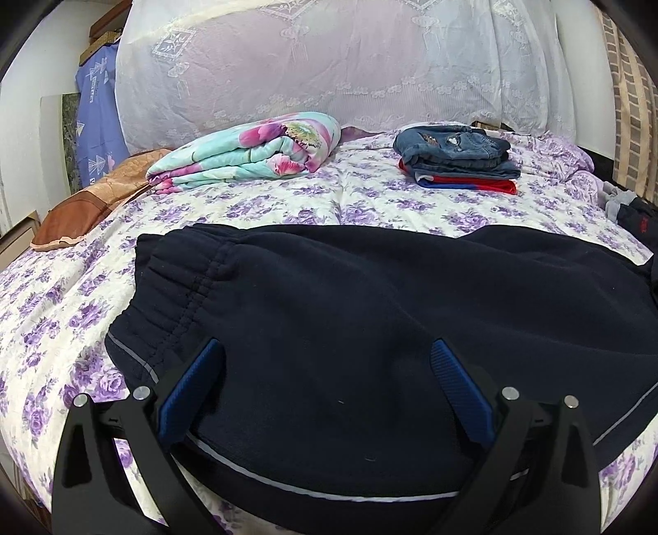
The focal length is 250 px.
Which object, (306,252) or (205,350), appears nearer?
(205,350)

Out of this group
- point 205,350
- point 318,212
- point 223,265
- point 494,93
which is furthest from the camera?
point 494,93

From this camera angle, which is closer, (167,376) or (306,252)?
(167,376)

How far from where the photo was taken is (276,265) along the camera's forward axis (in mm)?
125

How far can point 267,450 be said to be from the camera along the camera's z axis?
2.93 inches

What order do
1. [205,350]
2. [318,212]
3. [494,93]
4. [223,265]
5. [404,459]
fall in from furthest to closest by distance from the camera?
[494,93] > [318,212] > [223,265] > [205,350] > [404,459]

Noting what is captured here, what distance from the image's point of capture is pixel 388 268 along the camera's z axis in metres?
0.143

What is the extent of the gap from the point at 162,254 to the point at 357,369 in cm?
11.8

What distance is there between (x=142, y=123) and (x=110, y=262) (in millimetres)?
869

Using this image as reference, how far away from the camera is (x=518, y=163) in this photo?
536 mm

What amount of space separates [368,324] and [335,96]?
846mm

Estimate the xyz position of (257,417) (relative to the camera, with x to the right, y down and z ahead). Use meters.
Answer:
(-0.027, 0.058, 0.084)

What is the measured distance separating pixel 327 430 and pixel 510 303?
0.390 feet

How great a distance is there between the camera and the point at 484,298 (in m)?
0.123

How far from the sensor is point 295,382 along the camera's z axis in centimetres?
9.6

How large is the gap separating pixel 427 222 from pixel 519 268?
16.7cm

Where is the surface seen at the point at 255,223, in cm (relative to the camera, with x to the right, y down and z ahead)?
(-8.1, -5.3, 27.8)

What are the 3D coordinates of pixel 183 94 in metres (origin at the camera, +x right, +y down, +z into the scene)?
(-0.525, -0.645, 0.652)

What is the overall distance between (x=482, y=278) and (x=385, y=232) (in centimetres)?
6.7

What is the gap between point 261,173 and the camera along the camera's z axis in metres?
0.452

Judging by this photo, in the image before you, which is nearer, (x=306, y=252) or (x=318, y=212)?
(x=306, y=252)

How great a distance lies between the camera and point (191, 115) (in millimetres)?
713

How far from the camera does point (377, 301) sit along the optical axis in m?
0.114
